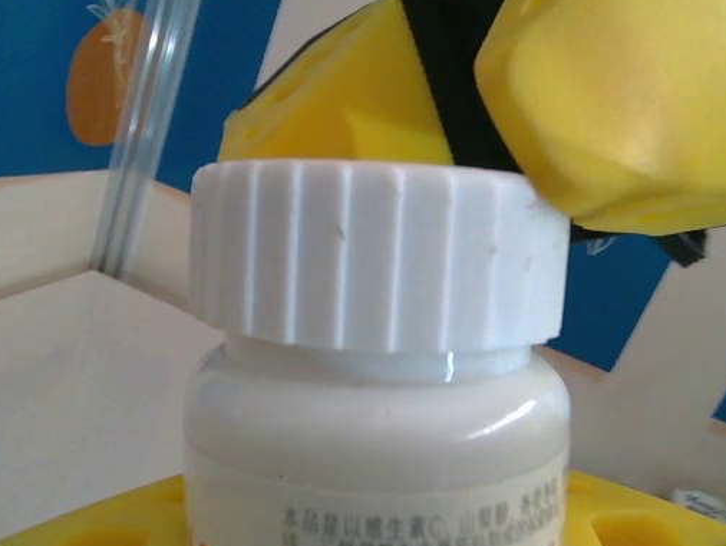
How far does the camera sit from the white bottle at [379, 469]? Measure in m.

0.048

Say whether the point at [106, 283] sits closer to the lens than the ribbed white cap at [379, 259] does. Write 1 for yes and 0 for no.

0

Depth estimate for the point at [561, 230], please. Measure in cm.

5.9

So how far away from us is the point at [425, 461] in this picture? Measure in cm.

4.8

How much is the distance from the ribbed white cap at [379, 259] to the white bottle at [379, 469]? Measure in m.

0.018

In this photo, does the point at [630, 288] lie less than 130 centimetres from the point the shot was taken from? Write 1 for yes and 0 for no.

1

